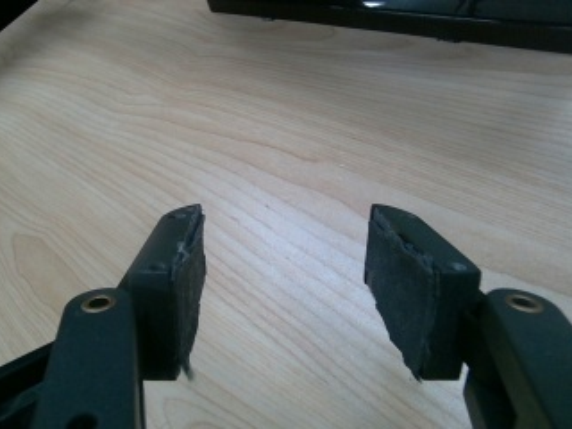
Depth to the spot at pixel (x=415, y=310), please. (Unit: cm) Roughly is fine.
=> 8 centimeters
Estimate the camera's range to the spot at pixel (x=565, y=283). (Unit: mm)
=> 141 millimeters
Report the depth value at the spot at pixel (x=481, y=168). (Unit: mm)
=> 173 millimeters
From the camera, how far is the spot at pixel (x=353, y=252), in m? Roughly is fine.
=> 0.17 meters
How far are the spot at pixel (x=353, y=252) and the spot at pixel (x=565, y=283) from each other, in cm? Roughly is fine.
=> 7 centimeters
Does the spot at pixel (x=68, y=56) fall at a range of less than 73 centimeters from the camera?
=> yes
